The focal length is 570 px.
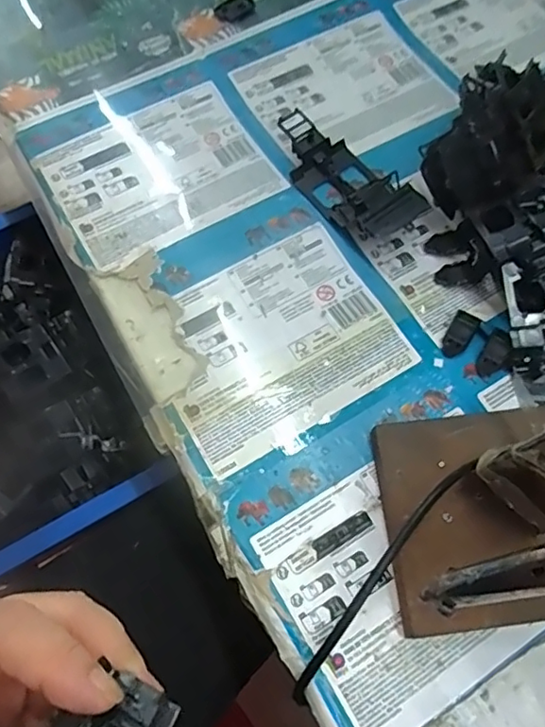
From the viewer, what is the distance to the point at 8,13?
0.428 meters

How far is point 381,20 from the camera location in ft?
1.433

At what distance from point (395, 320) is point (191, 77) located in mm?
235

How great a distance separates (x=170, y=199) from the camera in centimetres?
36.8

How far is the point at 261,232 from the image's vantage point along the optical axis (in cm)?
35.5

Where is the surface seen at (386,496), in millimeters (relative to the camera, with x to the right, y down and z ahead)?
(58, 67, 287)

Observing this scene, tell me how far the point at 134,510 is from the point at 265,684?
1.889ft

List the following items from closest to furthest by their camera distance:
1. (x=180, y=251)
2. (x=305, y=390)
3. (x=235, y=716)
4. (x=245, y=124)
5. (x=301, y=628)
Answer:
1. (x=301, y=628)
2. (x=305, y=390)
3. (x=180, y=251)
4. (x=245, y=124)
5. (x=235, y=716)

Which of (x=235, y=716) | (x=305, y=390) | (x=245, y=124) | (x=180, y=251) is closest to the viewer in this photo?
(x=305, y=390)

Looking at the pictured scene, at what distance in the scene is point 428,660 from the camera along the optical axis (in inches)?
10.45

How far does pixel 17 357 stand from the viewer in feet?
1.481

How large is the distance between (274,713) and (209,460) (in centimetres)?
72.1

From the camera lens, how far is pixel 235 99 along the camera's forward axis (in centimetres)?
40.2

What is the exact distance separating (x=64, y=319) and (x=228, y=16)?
27.1cm

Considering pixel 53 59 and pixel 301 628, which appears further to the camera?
pixel 53 59

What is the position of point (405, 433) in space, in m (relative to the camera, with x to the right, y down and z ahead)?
(0.069, 0.036, 0.294)

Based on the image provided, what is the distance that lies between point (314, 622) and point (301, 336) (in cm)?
15.0

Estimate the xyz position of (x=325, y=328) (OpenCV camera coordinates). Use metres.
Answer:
(0.031, -0.020, 0.331)

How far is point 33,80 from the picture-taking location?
1.332 ft

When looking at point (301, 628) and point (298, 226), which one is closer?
point (301, 628)

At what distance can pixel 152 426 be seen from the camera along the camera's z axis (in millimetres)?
316

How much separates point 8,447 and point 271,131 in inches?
12.24

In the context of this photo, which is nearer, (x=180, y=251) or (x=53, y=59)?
(x=180, y=251)
